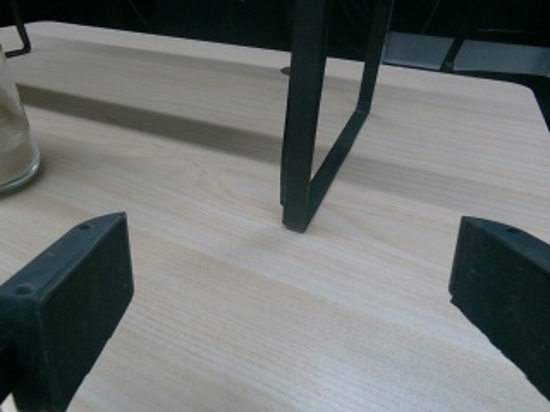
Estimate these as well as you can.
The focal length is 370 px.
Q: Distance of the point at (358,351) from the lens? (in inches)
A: 4
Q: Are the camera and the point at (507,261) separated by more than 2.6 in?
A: no
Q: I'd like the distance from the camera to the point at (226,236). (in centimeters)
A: 13
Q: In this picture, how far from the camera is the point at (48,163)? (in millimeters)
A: 164
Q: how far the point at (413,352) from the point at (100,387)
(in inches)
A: 3
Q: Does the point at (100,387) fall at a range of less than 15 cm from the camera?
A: yes
